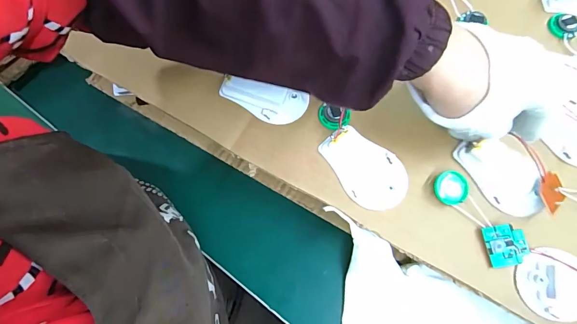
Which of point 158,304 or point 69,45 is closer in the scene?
point 158,304

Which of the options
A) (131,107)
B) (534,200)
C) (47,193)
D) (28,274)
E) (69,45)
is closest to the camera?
(28,274)

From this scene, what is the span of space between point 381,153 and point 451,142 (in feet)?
0.211

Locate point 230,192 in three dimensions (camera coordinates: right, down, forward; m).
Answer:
(-0.061, 0.032, 0.381)

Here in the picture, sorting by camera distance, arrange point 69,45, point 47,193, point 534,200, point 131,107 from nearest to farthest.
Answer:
1. point 47,193
2. point 534,200
3. point 69,45
4. point 131,107

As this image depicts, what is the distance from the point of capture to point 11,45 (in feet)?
0.590

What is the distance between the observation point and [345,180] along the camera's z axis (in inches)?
12.14

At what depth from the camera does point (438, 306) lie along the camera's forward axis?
335 mm

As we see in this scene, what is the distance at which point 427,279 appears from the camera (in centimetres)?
33.8

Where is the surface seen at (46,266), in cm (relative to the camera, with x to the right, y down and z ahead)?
(-11.9, 5.1, 17.7)

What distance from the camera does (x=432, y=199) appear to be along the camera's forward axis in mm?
308

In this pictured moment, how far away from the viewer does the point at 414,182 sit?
12.21 inches

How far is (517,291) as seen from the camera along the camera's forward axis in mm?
285

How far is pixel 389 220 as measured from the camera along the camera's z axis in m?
0.303

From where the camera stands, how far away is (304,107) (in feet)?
1.079

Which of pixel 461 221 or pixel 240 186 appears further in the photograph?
pixel 240 186

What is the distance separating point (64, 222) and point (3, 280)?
42 millimetres

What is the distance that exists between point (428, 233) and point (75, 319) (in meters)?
0.254

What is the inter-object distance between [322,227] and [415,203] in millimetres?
102

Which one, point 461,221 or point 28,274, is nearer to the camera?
point 28,274

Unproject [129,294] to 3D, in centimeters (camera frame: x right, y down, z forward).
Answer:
(-9.1, 7.6, 20.7)

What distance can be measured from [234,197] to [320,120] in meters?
0.125
